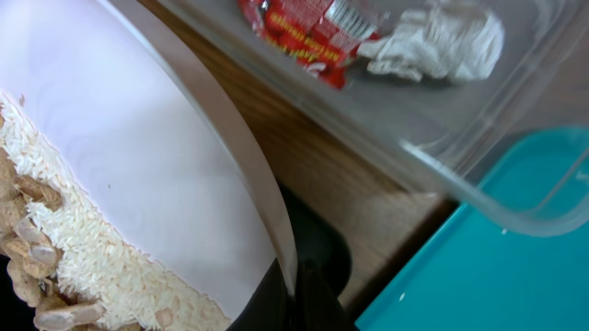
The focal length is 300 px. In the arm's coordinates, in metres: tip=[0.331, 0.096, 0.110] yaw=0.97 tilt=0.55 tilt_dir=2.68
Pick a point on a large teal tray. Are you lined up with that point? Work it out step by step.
Large teal tray: pixel (490, 279)
Where the gripper would land: (305, 234)
Error right in the image ≈ 0.119 m
Error up in the image ≈ -0.031 m
Image right, in the arm's axes = (cos(yaw), sin(yaw)) = (cos(0.97), sin(0.97)) = (0.565, 0.825)
Image up, in the arm's axes = (-sin(yaw), cos(yaw)) = (-0.825, 0.565)
Move = error right · image right + error up · image up = 0.119 · (0.565, 0.825) + (-0.031) · (-0.825, 0.565) = (0.093, 0.081) m
Goal = tip + move = (0.331, 0.096) + (0.093, 0.081) = (0.424, 0.177) m
Length of the move = √(0.093² + 0.081²) = 0.123 m
Lined up (within 0.02 m)? 0.123 ≥ 0.02, so no
